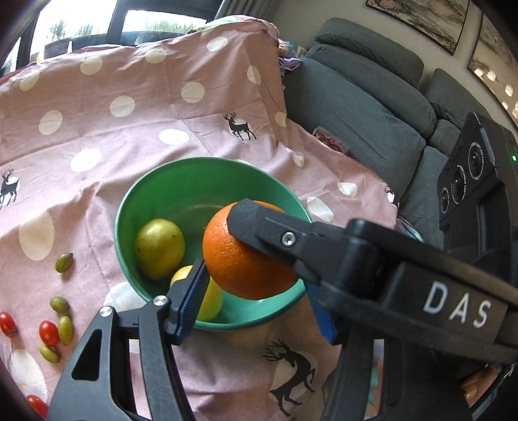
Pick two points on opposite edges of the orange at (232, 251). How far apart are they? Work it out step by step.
Physical size ≈ 5.1 cm
Endpoints: (208, 223), (271, 296)
Size in the image = √((271 − 208)² + (296 − 223)²) = 96 px
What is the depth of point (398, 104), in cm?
57.9
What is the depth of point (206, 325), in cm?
11.4
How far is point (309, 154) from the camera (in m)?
0.592
